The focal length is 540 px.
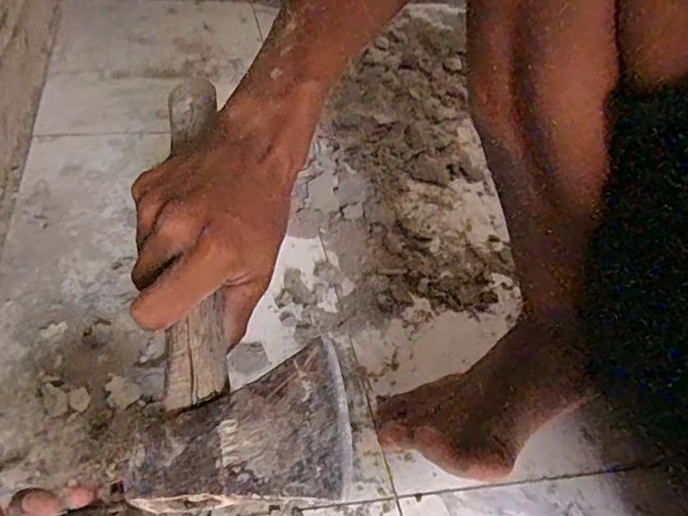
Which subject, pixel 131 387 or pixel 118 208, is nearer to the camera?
pixel 131 387

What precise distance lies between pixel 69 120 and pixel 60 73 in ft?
0.390

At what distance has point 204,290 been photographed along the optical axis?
0.255 meters

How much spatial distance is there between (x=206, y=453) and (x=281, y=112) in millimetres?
186

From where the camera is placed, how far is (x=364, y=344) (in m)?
0.512

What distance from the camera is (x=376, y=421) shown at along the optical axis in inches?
17.86

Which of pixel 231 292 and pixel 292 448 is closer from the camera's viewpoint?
pixel 292 448

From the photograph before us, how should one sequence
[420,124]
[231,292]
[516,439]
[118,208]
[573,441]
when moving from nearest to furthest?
[231,292] → [516,439] → [573,441] → [118,208] → [420,124]

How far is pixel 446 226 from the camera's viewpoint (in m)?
0.644

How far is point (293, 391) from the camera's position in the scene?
0.724 ft

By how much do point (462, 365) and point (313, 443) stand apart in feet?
1.090

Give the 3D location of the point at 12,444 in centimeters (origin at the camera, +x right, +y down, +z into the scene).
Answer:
(-25.3, 14.3, 38.0)

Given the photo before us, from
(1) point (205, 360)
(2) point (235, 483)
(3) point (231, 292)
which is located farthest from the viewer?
(3) point (231, 292)

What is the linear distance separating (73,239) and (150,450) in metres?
0.383

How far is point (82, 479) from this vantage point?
374 mm

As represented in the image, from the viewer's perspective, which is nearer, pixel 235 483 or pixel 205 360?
pixel 235 483

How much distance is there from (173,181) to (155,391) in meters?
0.223

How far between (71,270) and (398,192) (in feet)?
1.250

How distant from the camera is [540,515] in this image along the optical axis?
0.430 metres

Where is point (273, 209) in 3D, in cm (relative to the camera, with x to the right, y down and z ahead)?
(-3.9, -2.6, 29.5)

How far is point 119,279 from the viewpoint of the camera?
0.503m

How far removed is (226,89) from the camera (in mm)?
817

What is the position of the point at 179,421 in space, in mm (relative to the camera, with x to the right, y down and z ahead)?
(-72, 71, 227)
